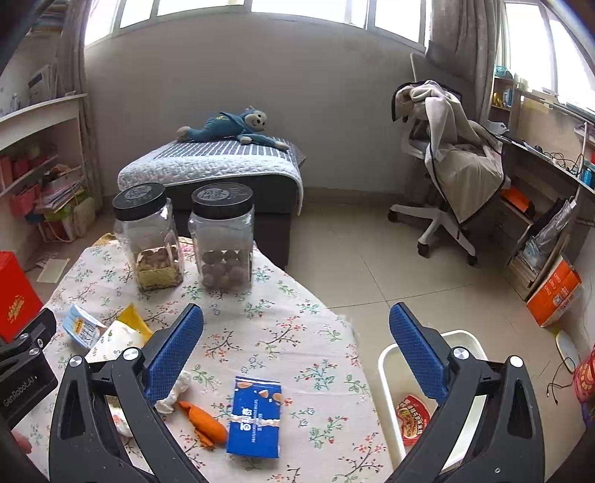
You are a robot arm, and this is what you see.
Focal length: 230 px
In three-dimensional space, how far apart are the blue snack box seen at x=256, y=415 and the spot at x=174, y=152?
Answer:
Around 744 millimetres
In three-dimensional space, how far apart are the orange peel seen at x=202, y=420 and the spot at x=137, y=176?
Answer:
Around 637 millimetres
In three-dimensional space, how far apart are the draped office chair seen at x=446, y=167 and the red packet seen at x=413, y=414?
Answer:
Around 817 millimetres
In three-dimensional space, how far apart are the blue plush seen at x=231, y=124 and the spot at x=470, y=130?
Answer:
Around 1029 millimetres
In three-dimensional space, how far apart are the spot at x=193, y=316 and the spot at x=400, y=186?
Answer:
Around 1498 millimetres
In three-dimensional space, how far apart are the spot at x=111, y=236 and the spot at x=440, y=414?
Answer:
Around 649 millimetres
